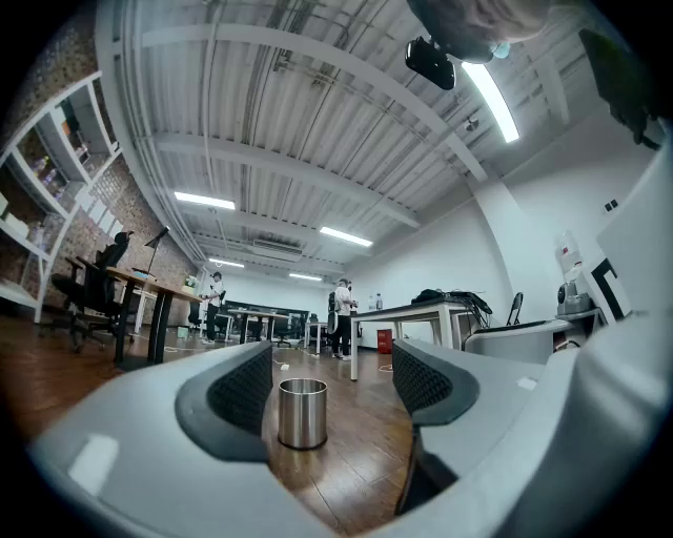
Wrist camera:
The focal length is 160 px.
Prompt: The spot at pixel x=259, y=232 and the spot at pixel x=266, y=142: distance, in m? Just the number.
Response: 2.563

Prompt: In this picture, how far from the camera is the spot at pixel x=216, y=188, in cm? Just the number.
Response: 252.9

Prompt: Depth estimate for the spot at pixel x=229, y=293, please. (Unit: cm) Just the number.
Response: 490.8

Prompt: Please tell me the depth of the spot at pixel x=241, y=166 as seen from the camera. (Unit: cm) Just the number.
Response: 221.1

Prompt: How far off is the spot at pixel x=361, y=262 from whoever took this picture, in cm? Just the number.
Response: 514.1

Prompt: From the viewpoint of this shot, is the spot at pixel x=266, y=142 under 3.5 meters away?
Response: yes

